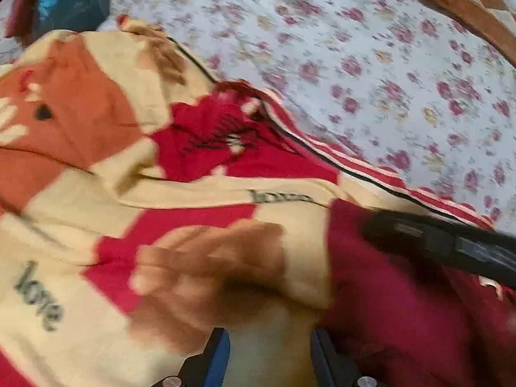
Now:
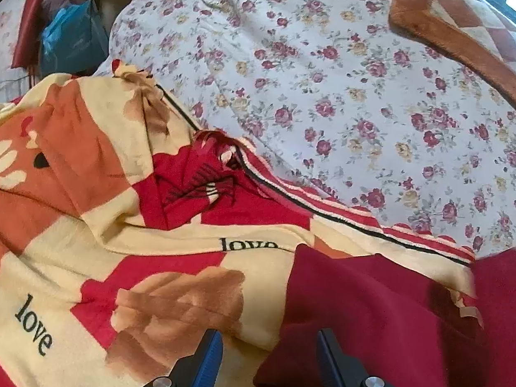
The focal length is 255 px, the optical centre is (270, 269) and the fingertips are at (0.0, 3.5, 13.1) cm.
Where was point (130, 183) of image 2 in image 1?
[144, 132]
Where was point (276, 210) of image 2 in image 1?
[303, 164]
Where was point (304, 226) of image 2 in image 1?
[333, 182]
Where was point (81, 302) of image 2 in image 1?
[93, 264]
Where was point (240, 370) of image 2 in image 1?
[290, 332]
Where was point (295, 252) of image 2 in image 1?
[329, 206]
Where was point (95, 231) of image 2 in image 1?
[107, 183]
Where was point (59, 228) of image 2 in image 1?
[65, 182]
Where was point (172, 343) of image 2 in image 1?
[207, 305]
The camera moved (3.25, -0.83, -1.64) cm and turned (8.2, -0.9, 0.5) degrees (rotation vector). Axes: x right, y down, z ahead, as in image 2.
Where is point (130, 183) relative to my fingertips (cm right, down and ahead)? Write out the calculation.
In image 1: (144, 132)
Lens distortion: large, but it has little effect on this depth
Without the rotation = (144, 132) rotated by (-8.2, 0.9, -0.5) degrees = (156, 178)
Shift in x = 156 - 130 = 26 px
Pixels from centre = 156 - 270 = -114 px
Depth = (focal length * move right - pixels from centre * move ahead) / shift = (255 * 3.25 - (-114) * (-1.64)) / 26 = (828.75 - 186.96) / 26 = 641.79 / 26 = 24.7 cm
Right of the camera: about -16.1 cm
Down from the camera: about -9.8 cm
Offset = (right, down, depth) - fingertips = (-16.1, -9.8, 24.7) - (0.0, 3.5, 13.1) = (-16.1, -13.3, 11.6) cm
Between the fingers? no
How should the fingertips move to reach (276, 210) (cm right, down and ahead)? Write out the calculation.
In image 1: (303, 164)
Lens distortion: small
Without the rotation = (303, 164) rotated by (-8.2, 0.9, -0.5) degrees = (305, 204)
Shift in x = 305 - 276 = 29 px
Pixels from centre = 305 - 270 = 35 px
Depth = (focal length * move right - pixels from centre * move ahead) / shift = (255 * 3.25 - 35 * (-1.64)) / 29 = (828.75 - (-57.4)) / 29 = 886.15 / 29 = 30.6 cm
Right of the camera = (x - centre x) * depth / focal length = (276 - 270) * 30.6 / 255 = 0.7 cm
Down from the camera = (y - centre y) * depth / focal length = (210 - 269) * 30.6 / 255 = -7.1 cm
Offset = (right, down, depth) - fingertips = (0.7, -7.1, 30.6) - (0.0, 3.5, 13.1) = (0.7, -10.6, 17.5) cm
Between the fingers? no
